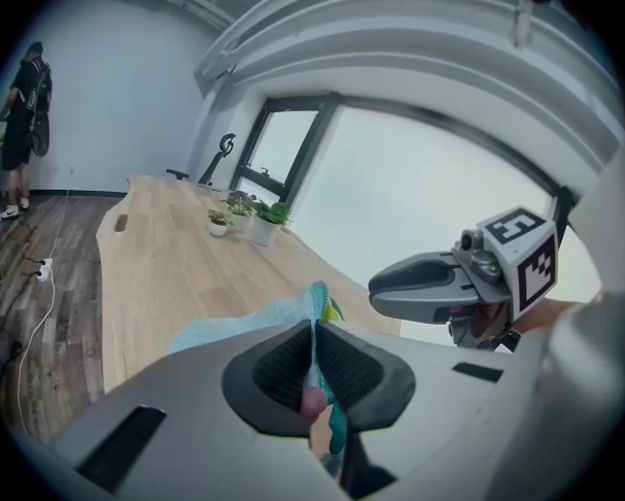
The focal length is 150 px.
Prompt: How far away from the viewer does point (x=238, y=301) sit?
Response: 28.8 centimeters

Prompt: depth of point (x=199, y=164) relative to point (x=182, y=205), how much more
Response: 109.4 centimeters

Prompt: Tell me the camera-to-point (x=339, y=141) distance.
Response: 102.2 centimeters

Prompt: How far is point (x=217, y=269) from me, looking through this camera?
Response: 33.6 centimeters

